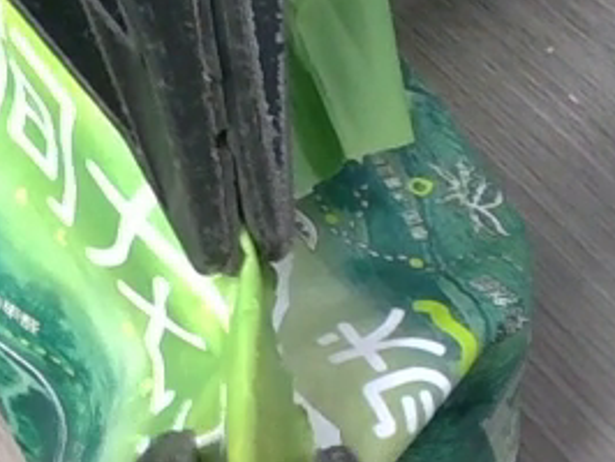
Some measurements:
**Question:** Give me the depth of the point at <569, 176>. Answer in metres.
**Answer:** 0.322m or so.

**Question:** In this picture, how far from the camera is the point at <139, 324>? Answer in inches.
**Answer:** 7.2in from the camera.

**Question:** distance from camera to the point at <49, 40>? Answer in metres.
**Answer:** 0.158m, roughly.

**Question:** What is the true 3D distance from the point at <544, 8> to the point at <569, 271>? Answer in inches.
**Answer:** Close to 4.0in.

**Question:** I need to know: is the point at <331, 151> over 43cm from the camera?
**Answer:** No.

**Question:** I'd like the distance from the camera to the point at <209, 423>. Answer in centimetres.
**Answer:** The point at <209, 423> sits about 15.1cm away.

